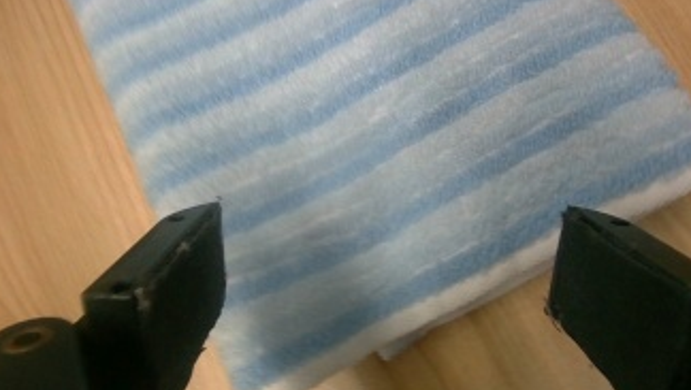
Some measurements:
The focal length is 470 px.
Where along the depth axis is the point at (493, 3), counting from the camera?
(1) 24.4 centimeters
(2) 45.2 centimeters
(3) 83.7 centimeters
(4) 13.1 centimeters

(4) 13.1 centimeters

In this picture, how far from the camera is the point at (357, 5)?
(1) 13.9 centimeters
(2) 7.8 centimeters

(1) 13.9 centimeters

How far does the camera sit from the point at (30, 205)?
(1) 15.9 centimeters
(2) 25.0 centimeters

(1) 15.9 centimeters

